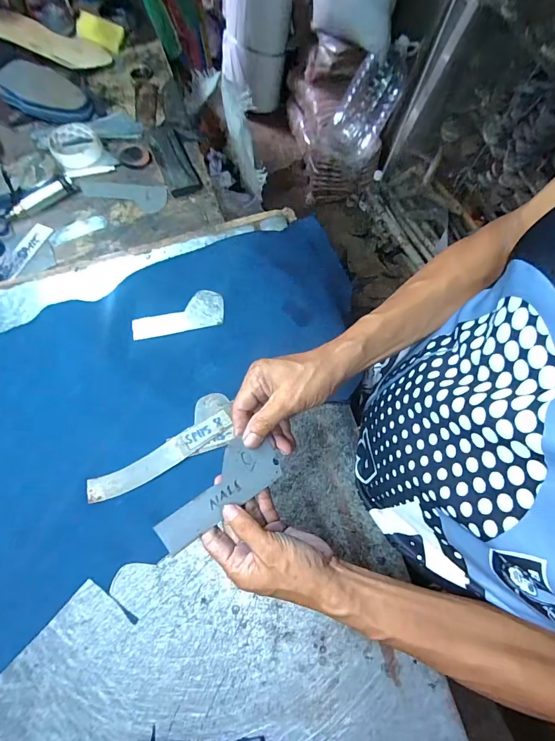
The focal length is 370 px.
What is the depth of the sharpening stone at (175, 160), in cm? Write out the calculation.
Edge pixels: (157, 126), (189, 195)
Real size ≈ 13.7 cm
Size in the image = √((189 - 157)² + (195 - 126)²) = 76 px
Distance = focal length · real size / size in the image = 370 · 13.7 / 76 = 66.7 cm
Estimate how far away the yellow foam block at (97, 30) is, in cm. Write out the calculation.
Edge pixels: (76, 20), (123, 43)
Real size ≈ 11.1 cm
Size in the image = √((123 - 76)² + (43 - 20)²) = 52 px
Distance = focal length · real size / size in the image = 370 · 11.1 / 52 = 79.0 cm
